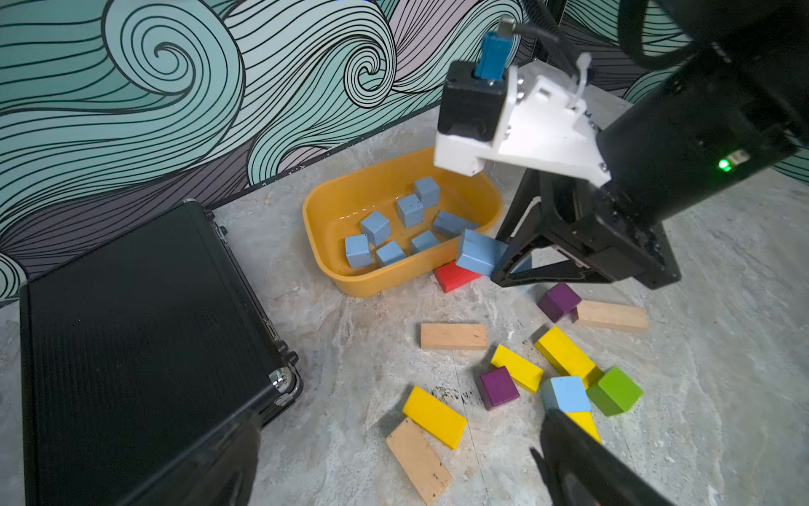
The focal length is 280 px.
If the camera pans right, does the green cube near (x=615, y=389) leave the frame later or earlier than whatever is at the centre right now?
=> Later
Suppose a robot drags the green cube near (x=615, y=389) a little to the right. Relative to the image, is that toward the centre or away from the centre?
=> Away from the centre
